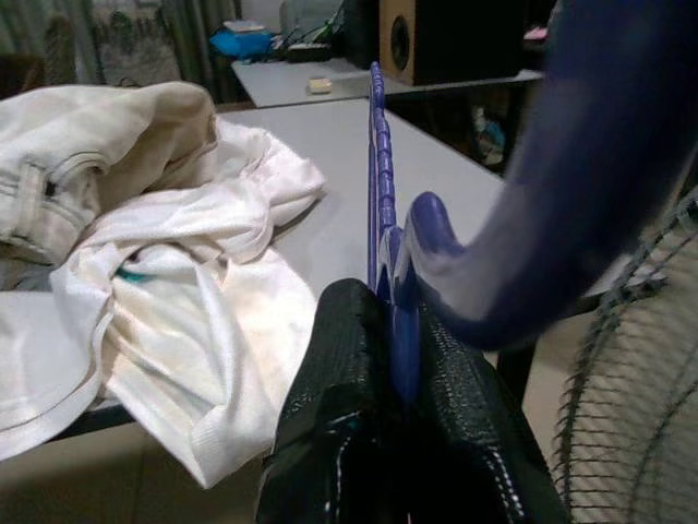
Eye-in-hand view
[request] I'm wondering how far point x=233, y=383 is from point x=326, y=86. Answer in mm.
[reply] about 865mm
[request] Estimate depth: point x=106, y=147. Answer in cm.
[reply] about 31cm
